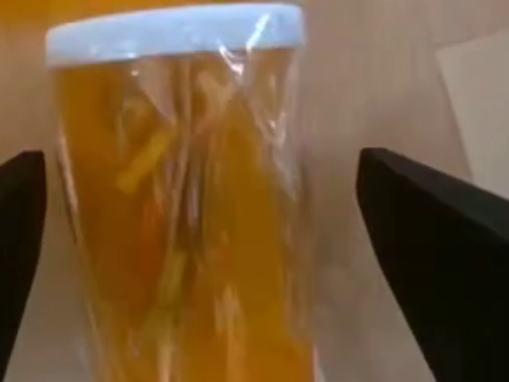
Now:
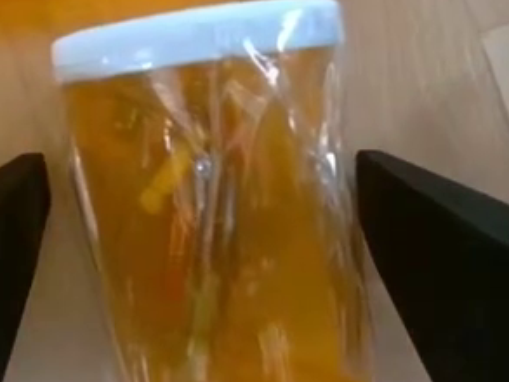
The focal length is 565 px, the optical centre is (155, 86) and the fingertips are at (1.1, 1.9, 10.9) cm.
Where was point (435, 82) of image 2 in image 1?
[391, 90]
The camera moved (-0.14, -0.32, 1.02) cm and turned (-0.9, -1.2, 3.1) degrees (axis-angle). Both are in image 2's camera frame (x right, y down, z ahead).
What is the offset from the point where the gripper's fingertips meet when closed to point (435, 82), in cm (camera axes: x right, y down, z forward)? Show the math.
Match in image 1: (391, 90)
Lens distortion: small
Corrected for the turn = (391, 90) rotated by (0.9, 1.2, -3.1) degrees = (405, 68)
Disparity in x = 405 - 435 = -30 px
Pixels from centre = 405 - 155 = 250 px
Depth = (focal length * move right - pixels from centre * move ahead) / disparity = (565 * (-0.14) - 250 * 1.02) / (-30) = (-79.1 - 255) / (-30) = -334.1 / (-30) = 11.1 cm
Right of the camera = (x - centre x) * depth / focal length = (435 - 155) * 11.1 / 565 = 5.5 cm
Down from the camera = (y - centre y) * depth / focal length = (82 - 86) * 11.1 / 565 = -0.1 cm
From the fingertips = (right, down, depth) - fingertips = (5.5, -0.1, 11.1) - (1.1, 1.9, 10.9) = (4.4, -2.0, 0.2) cm
Between the fingers? maybe
